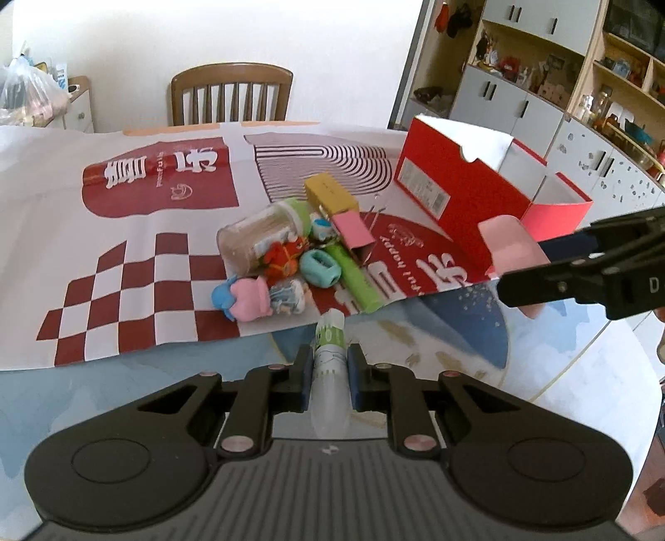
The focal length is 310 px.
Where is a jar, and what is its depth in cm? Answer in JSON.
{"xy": [243, 241], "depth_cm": 24.7}
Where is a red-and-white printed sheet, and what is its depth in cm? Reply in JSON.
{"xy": [112, 264], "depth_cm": 24.1}
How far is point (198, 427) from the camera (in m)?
0.069
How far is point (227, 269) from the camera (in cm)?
27.1
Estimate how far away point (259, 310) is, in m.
0.225
